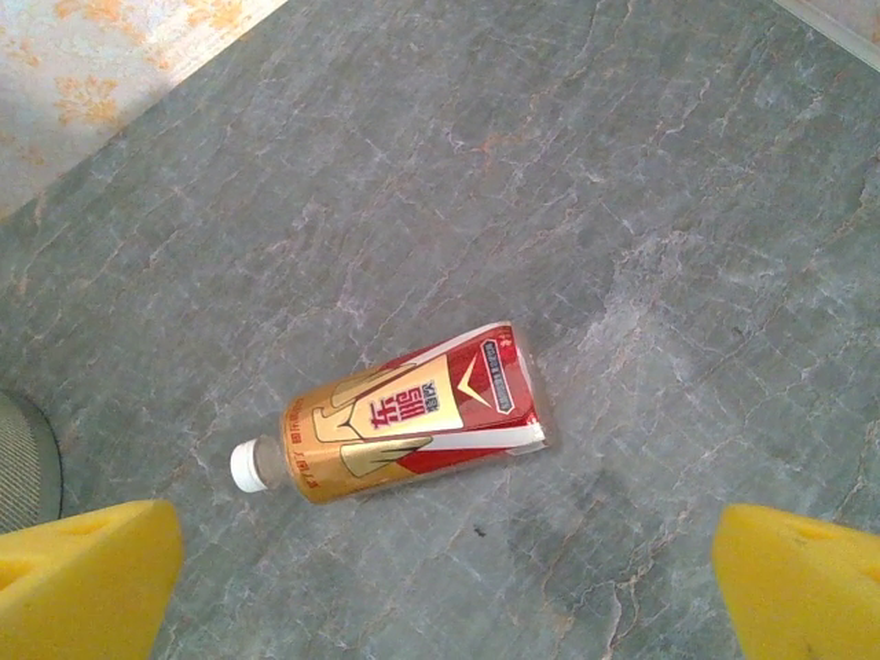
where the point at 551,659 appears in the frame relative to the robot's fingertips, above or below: Below.
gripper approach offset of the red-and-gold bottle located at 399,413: 0.157 metres.
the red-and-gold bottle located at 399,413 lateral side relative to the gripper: Left.
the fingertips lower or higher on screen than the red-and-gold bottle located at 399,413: Lower.
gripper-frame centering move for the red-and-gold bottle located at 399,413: Left by 0.024 metres, then down by 0.087 metres.
